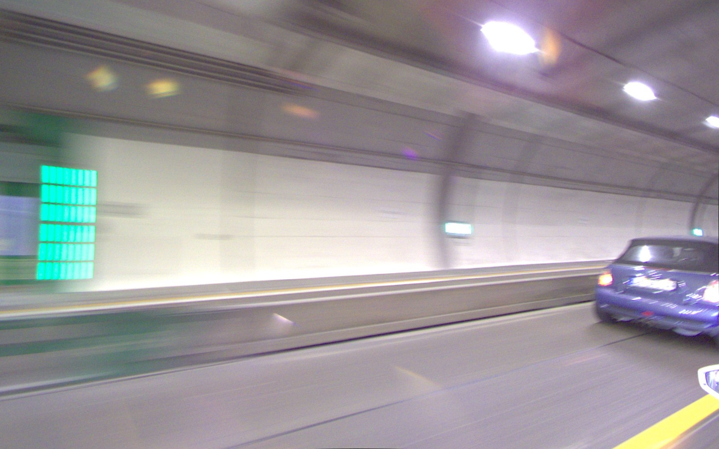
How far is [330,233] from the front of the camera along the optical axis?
33.1ft

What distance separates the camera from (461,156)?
11.9 m

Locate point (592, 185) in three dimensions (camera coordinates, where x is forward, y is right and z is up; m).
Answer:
(16.19, 10.13, 1.77)

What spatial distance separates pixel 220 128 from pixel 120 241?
310 centimetres

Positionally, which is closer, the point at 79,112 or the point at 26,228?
the point at 79,112

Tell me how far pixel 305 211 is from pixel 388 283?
2.82 metres

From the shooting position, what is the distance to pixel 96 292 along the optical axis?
7220 millimetres

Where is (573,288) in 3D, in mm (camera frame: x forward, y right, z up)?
(4837, 2776, -776)

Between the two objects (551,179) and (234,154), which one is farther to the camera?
(551,179)

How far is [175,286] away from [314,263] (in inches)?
130

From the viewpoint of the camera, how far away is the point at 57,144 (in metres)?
7.00

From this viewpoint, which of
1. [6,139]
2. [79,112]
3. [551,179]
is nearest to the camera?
[79,112]

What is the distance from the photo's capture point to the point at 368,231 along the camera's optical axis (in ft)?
35.2

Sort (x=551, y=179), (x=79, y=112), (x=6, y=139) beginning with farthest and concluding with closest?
(x=551, y=179) → (x=6, y=139) → (x=79, y=112)

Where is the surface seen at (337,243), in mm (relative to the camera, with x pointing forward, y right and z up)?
(10138, -682, -440)

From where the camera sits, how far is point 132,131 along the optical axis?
749 centimetres

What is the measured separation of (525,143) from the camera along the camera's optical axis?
12836 millimetres

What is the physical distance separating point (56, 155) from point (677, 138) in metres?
20.1

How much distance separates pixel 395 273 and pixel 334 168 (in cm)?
331

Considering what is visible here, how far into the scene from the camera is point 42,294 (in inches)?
265

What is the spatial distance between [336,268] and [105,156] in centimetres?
569

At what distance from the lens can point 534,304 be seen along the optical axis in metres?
6.72
